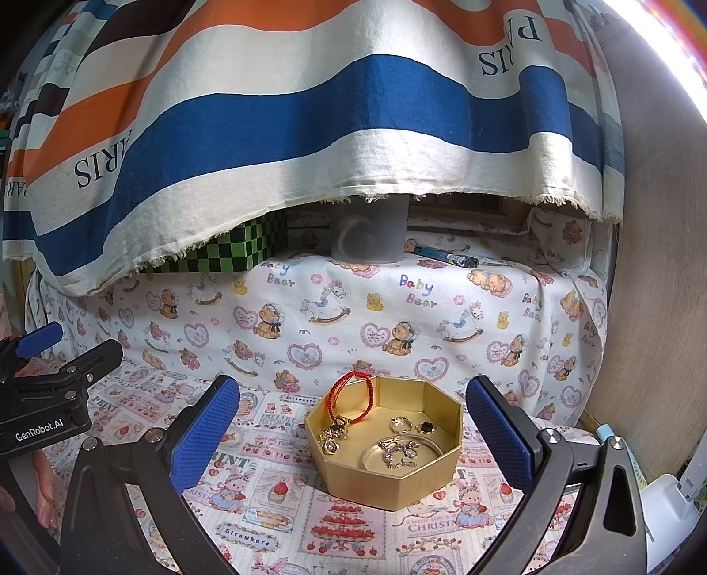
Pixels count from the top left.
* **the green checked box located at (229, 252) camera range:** 0.22 meters
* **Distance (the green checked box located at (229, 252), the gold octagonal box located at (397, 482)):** 0.22 meters
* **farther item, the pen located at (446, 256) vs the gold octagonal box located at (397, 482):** The pen
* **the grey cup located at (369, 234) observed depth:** 0.25 meters
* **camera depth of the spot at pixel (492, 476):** 0.16 meters
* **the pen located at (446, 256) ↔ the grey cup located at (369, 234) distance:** 0.08 meters
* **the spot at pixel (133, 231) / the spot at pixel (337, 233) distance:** 0.19 meters
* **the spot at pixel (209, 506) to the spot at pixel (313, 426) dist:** 0.11 meters
